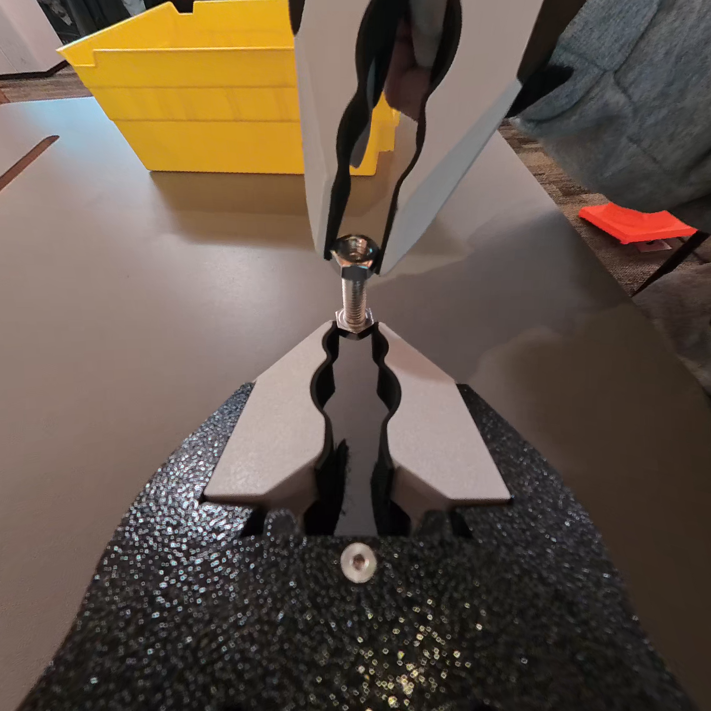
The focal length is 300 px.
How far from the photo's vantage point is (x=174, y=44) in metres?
0.376

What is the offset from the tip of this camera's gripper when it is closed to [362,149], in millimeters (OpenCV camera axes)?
(3, -78, -17)

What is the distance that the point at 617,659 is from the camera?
0.040 metres

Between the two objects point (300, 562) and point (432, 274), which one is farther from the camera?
point (432, 274)

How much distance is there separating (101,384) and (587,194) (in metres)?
2.045

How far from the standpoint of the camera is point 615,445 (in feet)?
0.519

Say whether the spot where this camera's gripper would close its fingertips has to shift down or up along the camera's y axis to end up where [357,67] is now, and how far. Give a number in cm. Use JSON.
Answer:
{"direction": "up", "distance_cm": 7.2}

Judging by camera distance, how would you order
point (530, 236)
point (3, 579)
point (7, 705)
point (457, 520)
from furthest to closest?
point (530, 236) → point (3, 579) → point (7, 705) → point (457, 520)

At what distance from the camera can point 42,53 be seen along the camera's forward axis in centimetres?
278.2

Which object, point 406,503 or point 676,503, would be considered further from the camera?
point 676,503

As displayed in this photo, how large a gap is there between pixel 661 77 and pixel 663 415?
0.187 m

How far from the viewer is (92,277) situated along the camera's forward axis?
0.814ft

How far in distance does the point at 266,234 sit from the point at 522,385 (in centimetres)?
24.1

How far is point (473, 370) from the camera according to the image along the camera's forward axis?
0.187 m

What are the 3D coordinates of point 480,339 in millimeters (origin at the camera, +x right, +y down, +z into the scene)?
(84, -11, 200)

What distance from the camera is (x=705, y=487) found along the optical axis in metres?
0.146

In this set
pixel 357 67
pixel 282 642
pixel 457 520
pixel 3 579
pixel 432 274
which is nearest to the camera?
pixel 282 642

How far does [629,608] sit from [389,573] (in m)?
0.039

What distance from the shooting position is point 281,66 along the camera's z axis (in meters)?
0.245

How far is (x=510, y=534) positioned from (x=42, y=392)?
263 mm

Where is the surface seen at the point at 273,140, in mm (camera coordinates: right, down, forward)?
(-83, -216, 299)

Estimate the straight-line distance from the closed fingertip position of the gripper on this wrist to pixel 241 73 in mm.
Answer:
264

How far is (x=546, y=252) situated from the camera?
0.805ft

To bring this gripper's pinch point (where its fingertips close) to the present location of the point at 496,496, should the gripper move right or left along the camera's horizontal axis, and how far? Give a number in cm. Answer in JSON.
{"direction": "right", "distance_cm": 3.0}

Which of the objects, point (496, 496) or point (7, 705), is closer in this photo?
point (496, 496)

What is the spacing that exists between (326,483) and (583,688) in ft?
0.411

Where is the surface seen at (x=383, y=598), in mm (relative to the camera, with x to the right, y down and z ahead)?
(4, 37, 46)
